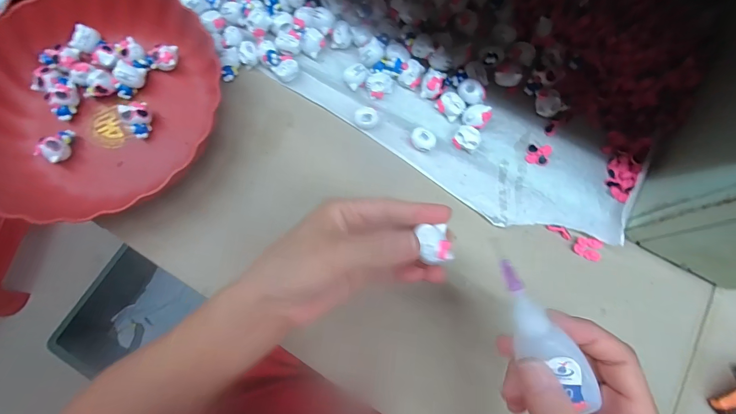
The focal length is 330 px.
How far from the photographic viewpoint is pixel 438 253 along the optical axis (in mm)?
214

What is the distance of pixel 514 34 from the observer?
0.344 m

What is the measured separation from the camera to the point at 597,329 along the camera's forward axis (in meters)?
0.184

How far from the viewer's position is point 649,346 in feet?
0.988

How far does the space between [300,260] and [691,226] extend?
0.964 feet

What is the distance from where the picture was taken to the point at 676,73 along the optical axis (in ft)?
1.018

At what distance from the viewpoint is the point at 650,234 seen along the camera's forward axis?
0.948 ft

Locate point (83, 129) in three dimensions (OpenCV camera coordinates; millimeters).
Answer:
(-296, -81, 348)

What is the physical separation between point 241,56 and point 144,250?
219mm

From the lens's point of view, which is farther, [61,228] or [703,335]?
[61,228]

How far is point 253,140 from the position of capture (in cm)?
34.3

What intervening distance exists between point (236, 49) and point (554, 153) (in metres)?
0.344

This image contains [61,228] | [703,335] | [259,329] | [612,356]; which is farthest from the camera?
[61,228]

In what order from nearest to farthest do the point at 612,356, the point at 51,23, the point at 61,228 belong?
1. the point at 612,356
2. the point at 51,23
3. the point at 61,228

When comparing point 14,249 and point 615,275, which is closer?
point 615,275

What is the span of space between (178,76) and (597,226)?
1.491 ft

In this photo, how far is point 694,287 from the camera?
1.001 ft

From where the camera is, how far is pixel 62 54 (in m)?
0.346

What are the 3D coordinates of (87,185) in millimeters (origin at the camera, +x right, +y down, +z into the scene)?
(-274, -21, 326)

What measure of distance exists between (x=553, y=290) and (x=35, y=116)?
0.543 metres

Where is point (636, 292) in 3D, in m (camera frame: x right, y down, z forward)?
(0.248, 0.079, 0.308)

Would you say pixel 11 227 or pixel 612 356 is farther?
pixel 11 227

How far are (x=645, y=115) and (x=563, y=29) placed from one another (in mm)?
114
